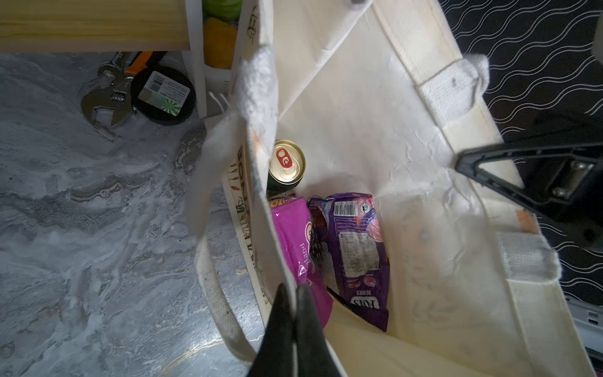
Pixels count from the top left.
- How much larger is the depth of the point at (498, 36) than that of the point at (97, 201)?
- 272 mm
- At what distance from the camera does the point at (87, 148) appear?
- 279 mm
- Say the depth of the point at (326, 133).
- 265 mm
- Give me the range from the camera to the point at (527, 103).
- 522 mm
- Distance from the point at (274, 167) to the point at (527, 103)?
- 675 mm
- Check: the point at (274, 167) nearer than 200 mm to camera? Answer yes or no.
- no
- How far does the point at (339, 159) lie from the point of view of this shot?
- 272 mm
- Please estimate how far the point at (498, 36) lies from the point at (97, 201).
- 910 mm
